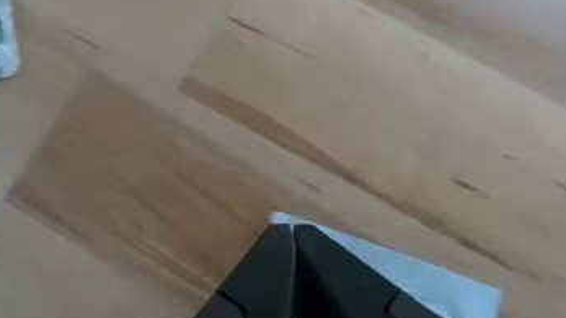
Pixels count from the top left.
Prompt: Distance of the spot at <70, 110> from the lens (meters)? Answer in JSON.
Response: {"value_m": 0.127}

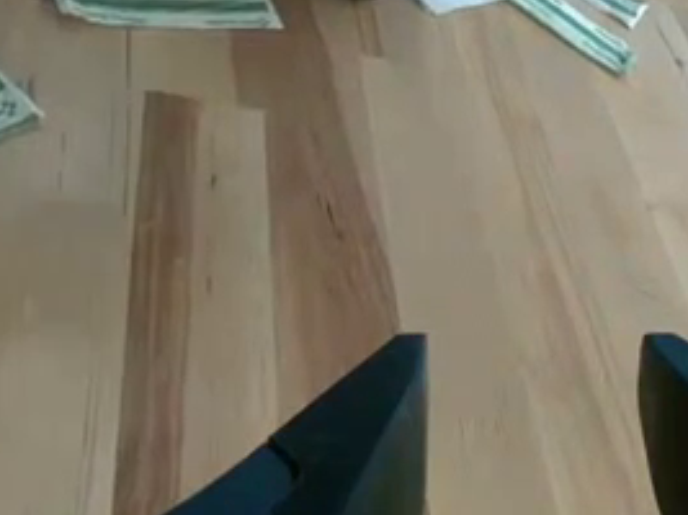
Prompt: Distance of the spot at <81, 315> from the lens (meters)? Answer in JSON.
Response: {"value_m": 0.257}

